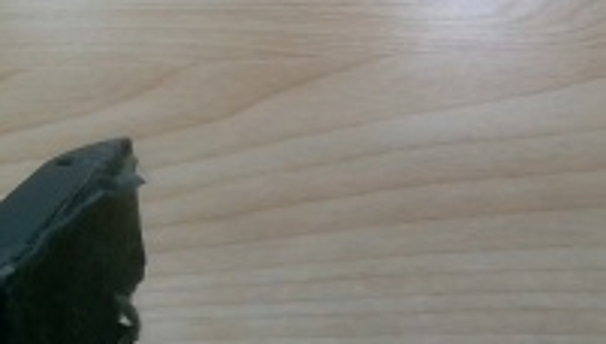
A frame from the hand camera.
**Tell me how far into the scene the spot at pixel (372, 152) sits, measured from the camera. In centimeters, please.**
Its depth is about 16 cm.

**Tell me how far into the scene the spot at pixel (206, 98) sits, measured from the camera. In centimeters, please.**
Its depth is about 18 cm.

**Tell me how far into the scene the spot at pixel (158, 294) sits, measured from the camera. In centimeters, please.**
Its depth is about 15 cm.

**Tell me how far into the scene the spot at pixel (167, 291) sits, measured from the camera. In centimeters, please.**
Its depth is about 15 cm.

**Tell me how far into the scene the spot at pixel (429, 158) sits, measured from the camera. In centimeters, please.**
Its depth is about 16 cm.

